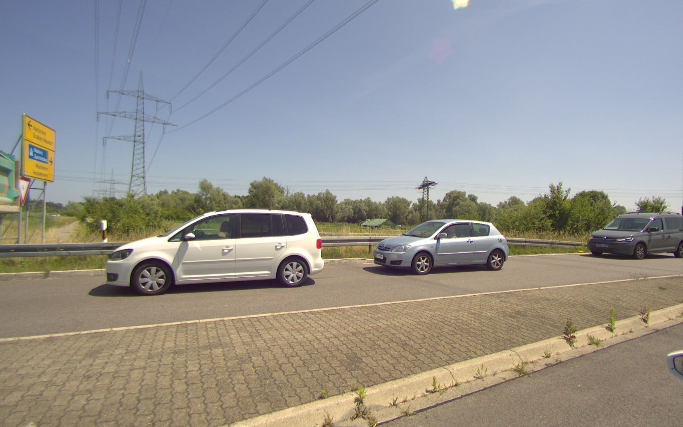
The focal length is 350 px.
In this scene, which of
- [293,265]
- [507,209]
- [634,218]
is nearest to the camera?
[293,265]

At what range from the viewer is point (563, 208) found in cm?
2795

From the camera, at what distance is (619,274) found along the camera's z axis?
9.38 meters

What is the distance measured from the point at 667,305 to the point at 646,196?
33.9 m

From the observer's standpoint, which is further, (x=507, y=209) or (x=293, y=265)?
(x=507, y=209)

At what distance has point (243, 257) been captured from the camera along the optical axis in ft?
23.3

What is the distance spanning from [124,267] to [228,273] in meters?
1.82

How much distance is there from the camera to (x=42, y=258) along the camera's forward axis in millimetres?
8662

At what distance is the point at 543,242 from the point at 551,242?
1.45 feet

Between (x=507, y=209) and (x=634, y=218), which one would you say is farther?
(x=507, y=209)

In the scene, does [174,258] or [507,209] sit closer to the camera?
[174,258]

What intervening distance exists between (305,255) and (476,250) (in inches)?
209

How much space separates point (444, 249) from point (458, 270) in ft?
2.16

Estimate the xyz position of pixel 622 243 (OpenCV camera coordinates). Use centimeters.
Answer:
(1103, 104, 1388)

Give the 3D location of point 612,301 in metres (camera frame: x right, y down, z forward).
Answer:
(4.58, 1.40, 5.98)

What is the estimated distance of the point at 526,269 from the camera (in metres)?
10.1

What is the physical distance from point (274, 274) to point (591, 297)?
6000 mm

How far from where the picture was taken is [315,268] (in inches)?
303

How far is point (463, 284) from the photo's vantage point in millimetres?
7749

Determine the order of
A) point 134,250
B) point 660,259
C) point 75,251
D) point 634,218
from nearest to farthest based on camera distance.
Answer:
point 134,250 < point 75,251 < point 660,259 < point 634,218

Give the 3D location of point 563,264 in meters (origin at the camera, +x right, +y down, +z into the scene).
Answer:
(6.96, 1.47, 11.11)

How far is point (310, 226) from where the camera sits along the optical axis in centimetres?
772

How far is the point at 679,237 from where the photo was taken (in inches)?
591
